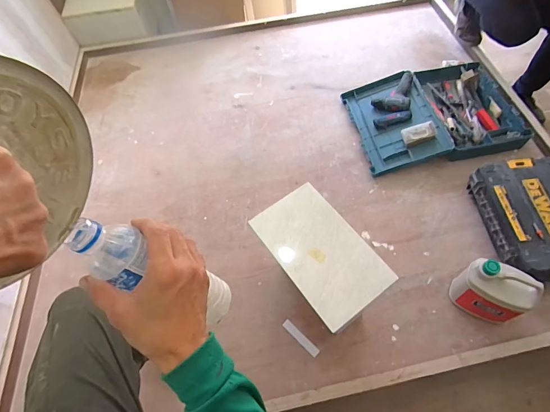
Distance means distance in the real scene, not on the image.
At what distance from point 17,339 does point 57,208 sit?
1.07m

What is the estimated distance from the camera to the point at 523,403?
1.07 meters

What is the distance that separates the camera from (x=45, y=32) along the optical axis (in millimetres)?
1585

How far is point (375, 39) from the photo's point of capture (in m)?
1.69

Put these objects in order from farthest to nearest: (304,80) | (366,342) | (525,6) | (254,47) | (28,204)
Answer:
(254,47), (304,80), (525,6), (366,342), (28,204)

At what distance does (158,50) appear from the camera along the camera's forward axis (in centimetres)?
182.4

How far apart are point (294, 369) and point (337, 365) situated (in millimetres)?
127

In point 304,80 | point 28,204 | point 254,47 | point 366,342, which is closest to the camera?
point 28,204

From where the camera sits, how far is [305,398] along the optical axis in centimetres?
87.2

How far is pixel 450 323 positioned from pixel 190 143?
1204mm

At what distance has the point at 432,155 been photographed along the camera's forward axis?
1.20 m

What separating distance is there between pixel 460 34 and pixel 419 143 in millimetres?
780

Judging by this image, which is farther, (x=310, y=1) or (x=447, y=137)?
(x=310, y=1)

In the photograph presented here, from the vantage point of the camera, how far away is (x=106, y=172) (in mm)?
1411

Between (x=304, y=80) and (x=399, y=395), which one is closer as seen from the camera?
(x=399, y=395)

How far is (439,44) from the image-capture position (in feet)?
5.24

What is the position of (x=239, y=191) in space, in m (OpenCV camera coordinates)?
(-0.136, -0.057, 1.296)

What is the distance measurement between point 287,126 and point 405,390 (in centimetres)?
114.8

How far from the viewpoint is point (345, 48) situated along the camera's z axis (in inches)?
66.21

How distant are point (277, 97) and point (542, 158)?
1.11m

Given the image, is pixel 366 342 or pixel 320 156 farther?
pixel 320 156

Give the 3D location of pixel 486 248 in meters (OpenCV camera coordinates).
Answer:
(0.702, 0.140, 1.018)

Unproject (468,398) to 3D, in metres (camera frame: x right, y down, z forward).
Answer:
(0.718, 0.716, 1.147)
